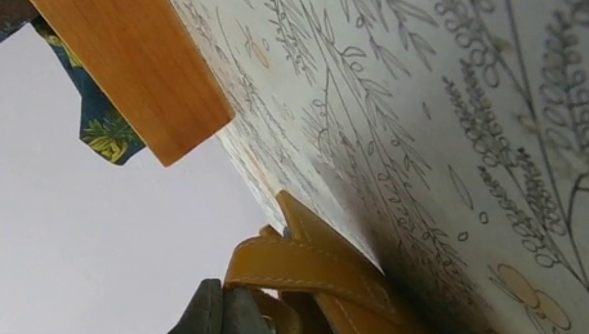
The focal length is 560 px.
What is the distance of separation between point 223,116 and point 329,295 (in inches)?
6.85

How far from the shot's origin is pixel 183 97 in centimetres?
28.2

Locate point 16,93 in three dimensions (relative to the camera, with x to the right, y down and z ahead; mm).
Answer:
(-243, -65, 469)

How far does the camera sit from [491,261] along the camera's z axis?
107mm

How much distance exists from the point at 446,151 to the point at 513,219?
0.01 meters

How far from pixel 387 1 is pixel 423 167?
37 millimetres

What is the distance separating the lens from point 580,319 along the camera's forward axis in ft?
0.29

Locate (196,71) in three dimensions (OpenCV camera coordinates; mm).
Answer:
(-49, -47, 278)

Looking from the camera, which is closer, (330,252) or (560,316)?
(560,316)

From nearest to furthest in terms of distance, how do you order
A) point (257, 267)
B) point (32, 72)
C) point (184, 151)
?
point (257, 267)
point (184, 151)
point (32, 72)

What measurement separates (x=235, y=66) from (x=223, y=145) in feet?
1.14

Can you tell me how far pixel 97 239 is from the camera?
1.943 ft

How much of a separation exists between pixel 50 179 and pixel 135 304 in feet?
0.73

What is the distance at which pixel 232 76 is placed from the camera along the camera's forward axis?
9.35 inches

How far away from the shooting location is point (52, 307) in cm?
60.7

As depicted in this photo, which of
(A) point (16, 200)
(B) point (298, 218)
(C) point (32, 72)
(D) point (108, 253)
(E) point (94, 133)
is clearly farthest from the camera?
(D) point (108, 253)

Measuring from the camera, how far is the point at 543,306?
9.9cm

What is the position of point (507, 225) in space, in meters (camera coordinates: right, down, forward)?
(0.033, 0.009, 0.092)

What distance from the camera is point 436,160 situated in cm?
10.1

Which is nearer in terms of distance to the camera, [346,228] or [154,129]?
[346,228]

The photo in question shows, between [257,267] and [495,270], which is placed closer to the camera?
[495,270]

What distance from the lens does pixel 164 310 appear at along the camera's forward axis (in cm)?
70.9

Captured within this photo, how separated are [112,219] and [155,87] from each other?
0.36 metres
